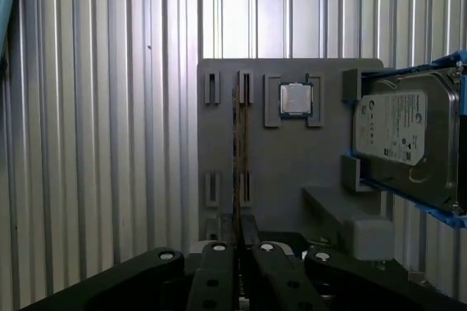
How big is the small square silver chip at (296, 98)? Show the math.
Physical size ≈ 3.5 cm
Edges: (296, 83), (296, 115)
Apparent size = 115 - 83 = 32 px
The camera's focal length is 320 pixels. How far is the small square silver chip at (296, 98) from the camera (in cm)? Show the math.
Distance from the camera = focal length × physical size / apparent size = 320 × 3.5 / 32 = 35.0 cm
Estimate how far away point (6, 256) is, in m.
0.371
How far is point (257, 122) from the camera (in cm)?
35.7
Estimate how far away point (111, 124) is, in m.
0.365
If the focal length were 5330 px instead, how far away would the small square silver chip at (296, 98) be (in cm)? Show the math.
Distance from the camera = focal length × physical size / apparent size = 5330 × 3.5 / 32 = 583.0 cm
